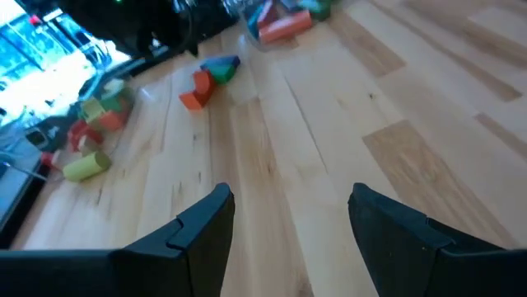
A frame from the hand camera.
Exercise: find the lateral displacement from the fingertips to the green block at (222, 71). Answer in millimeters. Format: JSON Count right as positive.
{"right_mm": -81}

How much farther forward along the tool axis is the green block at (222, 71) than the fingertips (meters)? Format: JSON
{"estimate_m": 0.350}

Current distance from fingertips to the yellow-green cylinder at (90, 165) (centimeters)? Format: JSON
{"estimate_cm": 39.1}

